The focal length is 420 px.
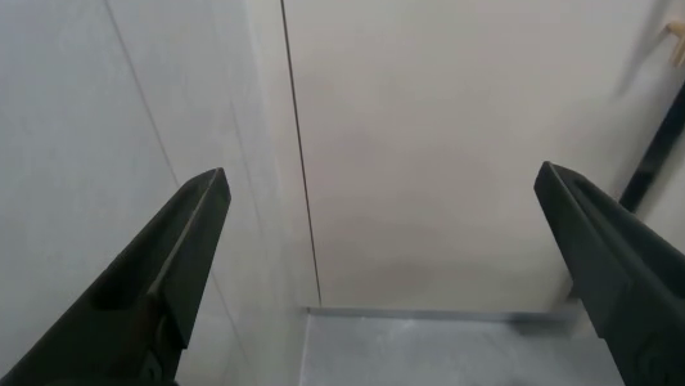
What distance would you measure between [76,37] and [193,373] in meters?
0.226

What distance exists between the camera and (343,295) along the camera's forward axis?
67.0cm

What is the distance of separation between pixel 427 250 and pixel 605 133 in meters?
0.262

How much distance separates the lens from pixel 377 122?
0.440 meters

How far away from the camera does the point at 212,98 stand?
0.291m

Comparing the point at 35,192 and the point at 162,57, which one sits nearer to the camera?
the point at 35,192

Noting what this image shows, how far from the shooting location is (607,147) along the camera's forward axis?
0.453 metres

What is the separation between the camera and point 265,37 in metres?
0.390

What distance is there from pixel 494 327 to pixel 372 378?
25.1 centimetres

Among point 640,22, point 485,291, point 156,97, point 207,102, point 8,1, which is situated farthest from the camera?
point 485,291

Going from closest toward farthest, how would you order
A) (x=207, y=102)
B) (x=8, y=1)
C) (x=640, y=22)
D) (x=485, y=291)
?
(x=8, y=1)
(x=207, y=102)
(x=640, y=22)
(x=485, y=291)

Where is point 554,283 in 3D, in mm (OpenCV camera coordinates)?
(327, 139, 632)

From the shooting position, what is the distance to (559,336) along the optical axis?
75.9 cm

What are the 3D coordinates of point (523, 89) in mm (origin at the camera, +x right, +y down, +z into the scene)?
(178, -102, 407)

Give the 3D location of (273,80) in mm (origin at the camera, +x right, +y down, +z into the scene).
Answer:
(-69, -112, 421)

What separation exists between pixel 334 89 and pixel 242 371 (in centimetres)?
28.4

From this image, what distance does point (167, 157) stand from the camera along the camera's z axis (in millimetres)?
225

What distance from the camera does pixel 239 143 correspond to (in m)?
0.352

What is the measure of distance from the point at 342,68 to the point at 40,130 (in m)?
0.293

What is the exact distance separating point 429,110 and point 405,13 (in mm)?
102

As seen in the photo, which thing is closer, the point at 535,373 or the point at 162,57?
the point at 162,57

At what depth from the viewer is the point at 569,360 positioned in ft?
2.378

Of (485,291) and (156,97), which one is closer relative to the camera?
(156,97)
